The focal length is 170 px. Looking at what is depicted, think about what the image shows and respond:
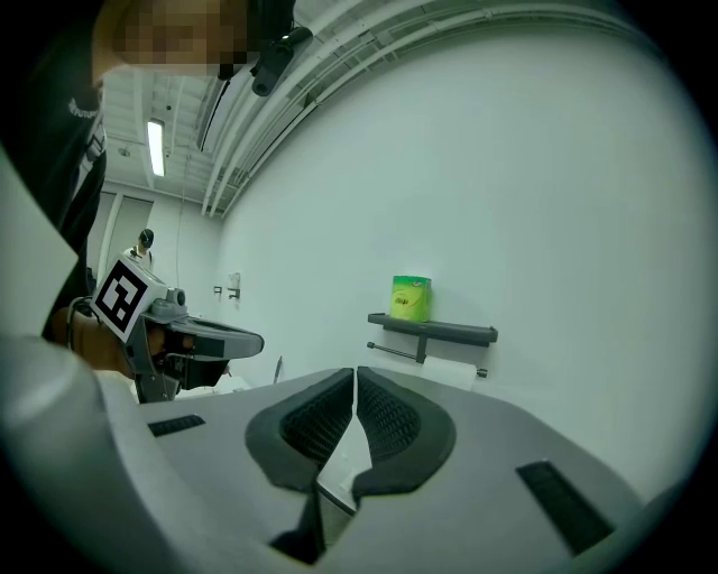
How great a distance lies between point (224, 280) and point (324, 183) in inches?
88.04

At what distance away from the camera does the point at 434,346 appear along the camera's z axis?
0.393m

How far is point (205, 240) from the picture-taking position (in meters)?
2.749

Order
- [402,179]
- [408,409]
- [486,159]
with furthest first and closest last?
[402,179] > [486,159] > [408,409]

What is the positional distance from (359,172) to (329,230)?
278 mm

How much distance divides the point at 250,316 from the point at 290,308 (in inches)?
26.11

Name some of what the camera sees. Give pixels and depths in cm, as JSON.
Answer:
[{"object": "shelf", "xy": [432, 329], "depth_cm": 31.8}, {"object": "old roll", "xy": [449, 373], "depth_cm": 28.2}, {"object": "green pack", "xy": [410, 297], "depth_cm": 36.2}]

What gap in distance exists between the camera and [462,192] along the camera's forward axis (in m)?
0.378

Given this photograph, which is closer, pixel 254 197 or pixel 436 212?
pixel 436 212

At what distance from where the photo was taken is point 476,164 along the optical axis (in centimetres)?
35.3

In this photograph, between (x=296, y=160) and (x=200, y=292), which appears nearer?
(x=296, y=160)

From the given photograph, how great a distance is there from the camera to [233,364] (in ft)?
5.098

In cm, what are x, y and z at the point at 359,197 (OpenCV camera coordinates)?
(1.2, -33.1, 60.7)

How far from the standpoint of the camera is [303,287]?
0.771 m

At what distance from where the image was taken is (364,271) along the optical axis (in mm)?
559

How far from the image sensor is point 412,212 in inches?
18.44

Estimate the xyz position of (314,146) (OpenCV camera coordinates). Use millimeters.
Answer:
(-273, -899, 907)

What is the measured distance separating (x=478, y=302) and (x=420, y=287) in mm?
148
